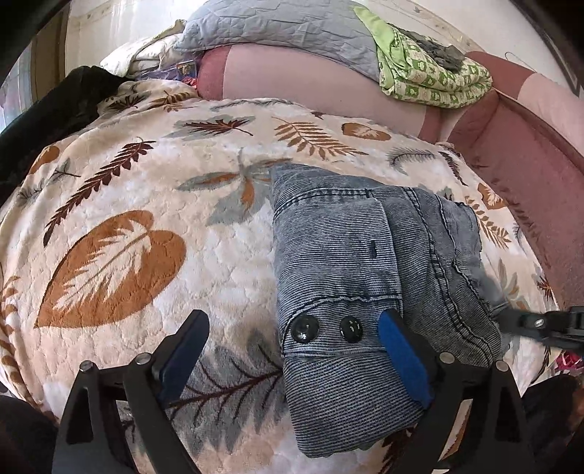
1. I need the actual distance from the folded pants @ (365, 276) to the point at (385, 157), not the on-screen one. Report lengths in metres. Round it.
0.33 m
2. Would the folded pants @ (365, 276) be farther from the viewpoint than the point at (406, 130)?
no
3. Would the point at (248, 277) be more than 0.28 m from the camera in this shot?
no
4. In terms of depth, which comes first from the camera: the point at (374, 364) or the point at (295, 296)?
the point at (374, 364)
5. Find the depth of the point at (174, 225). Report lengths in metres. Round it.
0.18 m
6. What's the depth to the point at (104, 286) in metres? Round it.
0.12 m
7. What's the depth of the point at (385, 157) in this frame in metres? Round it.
0.36 m
